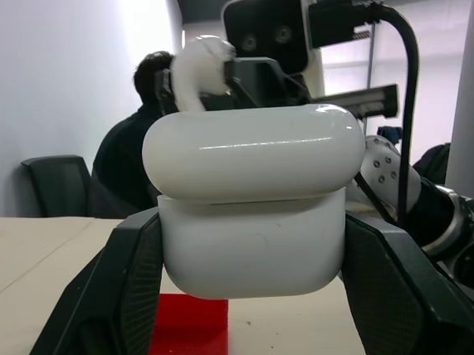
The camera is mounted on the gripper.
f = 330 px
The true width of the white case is 4.9 centimeters.
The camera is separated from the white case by 8.3 centimeters.
